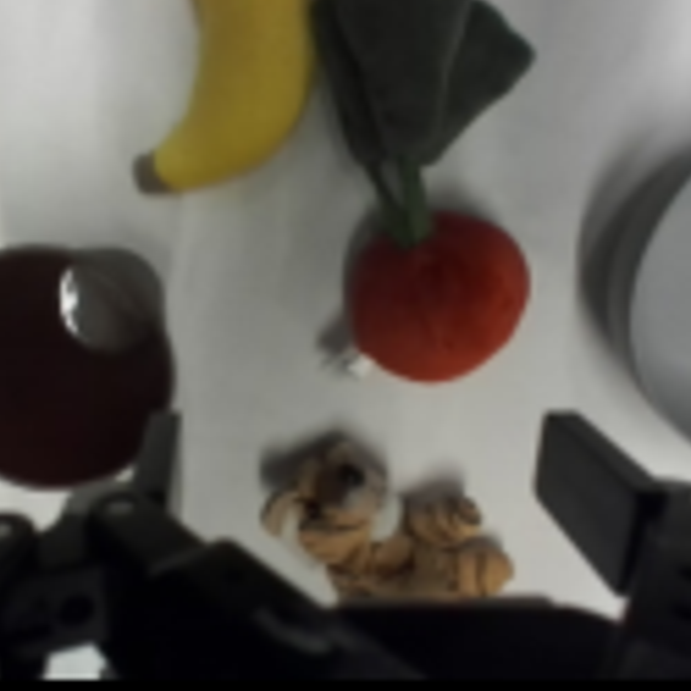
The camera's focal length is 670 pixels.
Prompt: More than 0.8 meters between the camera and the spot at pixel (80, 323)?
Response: Nope.

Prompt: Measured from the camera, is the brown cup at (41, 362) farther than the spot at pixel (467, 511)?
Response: Nope.

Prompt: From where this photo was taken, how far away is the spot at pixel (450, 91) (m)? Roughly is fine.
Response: It's 0.32 meters away.

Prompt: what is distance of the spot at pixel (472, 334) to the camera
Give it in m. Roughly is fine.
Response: Estimated at 0.31 meters.

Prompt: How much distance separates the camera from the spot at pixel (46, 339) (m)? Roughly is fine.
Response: 0.32 meters, roughly.

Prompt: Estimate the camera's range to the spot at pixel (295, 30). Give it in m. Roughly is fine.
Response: That's 0.29 meters.

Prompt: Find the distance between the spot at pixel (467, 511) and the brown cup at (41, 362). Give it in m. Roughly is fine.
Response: About 0.23 meters apart.

